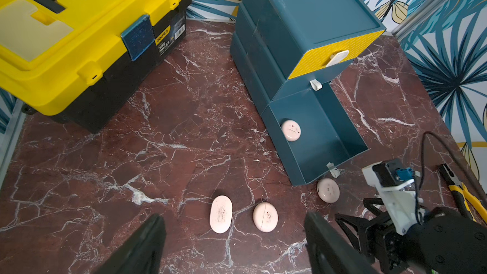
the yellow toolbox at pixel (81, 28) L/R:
Left
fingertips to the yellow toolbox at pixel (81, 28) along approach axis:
0.23 m
